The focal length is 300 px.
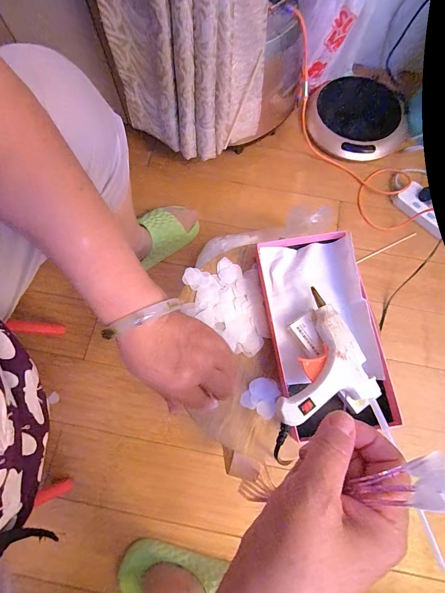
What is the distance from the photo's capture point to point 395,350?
0.66 meters

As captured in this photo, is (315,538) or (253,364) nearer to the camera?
(315,538)

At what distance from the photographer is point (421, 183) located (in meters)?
0.75

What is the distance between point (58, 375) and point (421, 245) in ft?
2.88

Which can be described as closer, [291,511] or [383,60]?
[291,511]

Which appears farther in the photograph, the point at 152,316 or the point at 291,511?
the point at 152,316

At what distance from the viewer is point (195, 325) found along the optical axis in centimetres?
29.5

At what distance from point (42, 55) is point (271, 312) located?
0.32 metres

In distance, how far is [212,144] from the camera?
2.083 feet

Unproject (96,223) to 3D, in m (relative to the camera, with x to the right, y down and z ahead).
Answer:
(-0.102, -0.059, 0.241)

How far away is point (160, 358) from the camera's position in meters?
0.27

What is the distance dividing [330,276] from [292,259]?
0.165ft

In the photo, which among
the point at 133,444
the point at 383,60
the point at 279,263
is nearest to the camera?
the point at 279,263

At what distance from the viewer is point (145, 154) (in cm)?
77.6

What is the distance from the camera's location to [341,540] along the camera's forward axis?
5.87 inches

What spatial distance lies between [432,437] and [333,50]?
925 millimetres

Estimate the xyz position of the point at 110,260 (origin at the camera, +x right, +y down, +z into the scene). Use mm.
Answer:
(-92, -30, 245)

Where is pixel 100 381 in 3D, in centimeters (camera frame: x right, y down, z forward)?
(-25.9, 18.0, 63.2)

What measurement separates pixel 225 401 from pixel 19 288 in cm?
26.8

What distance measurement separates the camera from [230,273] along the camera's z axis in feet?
1.25

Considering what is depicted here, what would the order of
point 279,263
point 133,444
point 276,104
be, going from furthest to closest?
point 276,104 > point 133,444 > point 279,263

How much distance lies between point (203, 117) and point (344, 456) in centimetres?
60.8

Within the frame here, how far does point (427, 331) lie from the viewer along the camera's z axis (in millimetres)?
678
